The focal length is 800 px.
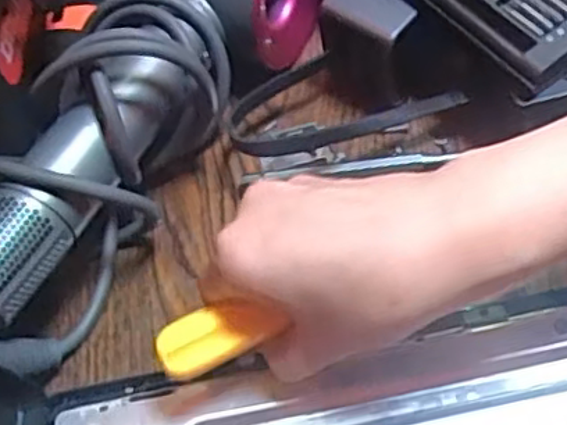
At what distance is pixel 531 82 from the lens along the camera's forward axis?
34.2 cm

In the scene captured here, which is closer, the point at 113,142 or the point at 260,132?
the point at 113,142

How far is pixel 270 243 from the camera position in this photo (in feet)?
0.90

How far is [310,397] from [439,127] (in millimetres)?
154

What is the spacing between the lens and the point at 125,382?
356 millimetres

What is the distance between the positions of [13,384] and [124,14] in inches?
6.63

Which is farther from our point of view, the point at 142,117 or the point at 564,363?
the point at 142,117

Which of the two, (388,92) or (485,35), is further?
(388,92)

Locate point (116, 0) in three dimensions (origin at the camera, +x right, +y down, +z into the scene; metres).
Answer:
(-0.078, -0.100, 0.383)

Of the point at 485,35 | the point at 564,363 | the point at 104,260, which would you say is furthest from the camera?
the point at 104,260

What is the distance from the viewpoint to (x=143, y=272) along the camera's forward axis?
0.39m

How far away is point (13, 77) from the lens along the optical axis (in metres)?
0.42

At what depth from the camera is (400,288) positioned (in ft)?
0.86

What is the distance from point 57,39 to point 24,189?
0.473 feet

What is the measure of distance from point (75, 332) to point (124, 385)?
3.4cm

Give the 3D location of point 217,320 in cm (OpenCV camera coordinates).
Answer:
(-2.3, 3.8, 30.3)

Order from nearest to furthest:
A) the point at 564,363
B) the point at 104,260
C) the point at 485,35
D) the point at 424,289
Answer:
1. the point at 424,289
2. the point at 564,363
3. the point at 485,35
4. the point at 104,260

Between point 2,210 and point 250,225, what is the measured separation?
0.11m

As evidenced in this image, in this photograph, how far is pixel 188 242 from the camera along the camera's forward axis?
0.39 metres

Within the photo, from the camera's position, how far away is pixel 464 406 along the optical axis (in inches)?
12.30

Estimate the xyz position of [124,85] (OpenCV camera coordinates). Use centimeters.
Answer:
(-7.1, -5.8, 36.9)

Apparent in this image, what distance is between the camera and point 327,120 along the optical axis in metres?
0.41

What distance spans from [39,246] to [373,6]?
0.19 m
